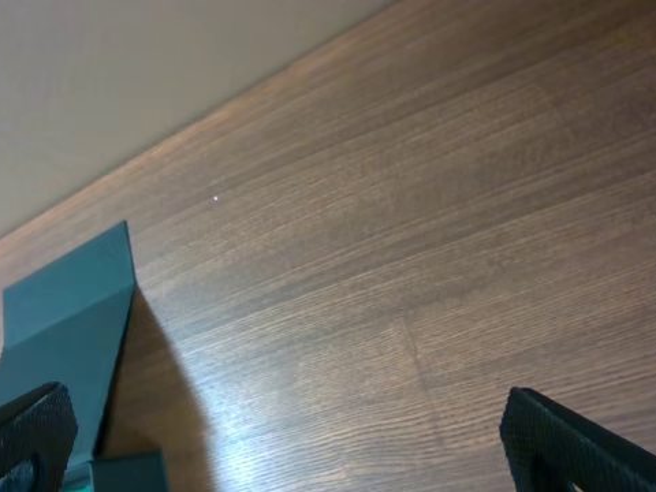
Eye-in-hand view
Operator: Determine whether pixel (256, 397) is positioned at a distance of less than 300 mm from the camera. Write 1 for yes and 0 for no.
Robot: 0
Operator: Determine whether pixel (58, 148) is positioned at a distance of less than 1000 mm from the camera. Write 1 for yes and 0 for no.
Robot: 1
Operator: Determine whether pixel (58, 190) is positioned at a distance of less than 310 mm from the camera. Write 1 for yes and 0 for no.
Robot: 0
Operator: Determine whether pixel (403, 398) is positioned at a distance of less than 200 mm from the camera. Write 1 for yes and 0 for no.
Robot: 0
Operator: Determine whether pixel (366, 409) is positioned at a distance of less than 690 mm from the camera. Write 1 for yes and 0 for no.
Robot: 1
